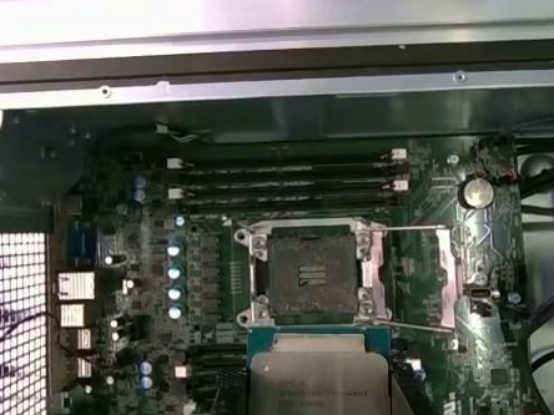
Query: What distance is the spot at (44, 339) from the camera at? Reply in plain English.
Result: 30.0 centimeters, roughly.
Query: What distance is the spot at (132, 167) from the camera at? Reply in plain English.
Result: 34.2 centimeters, roughly.
Query: What distance is the spot at (147, 246) from the camera at? Reply in plain English.
Result: 33.9 centimeters, roughly.
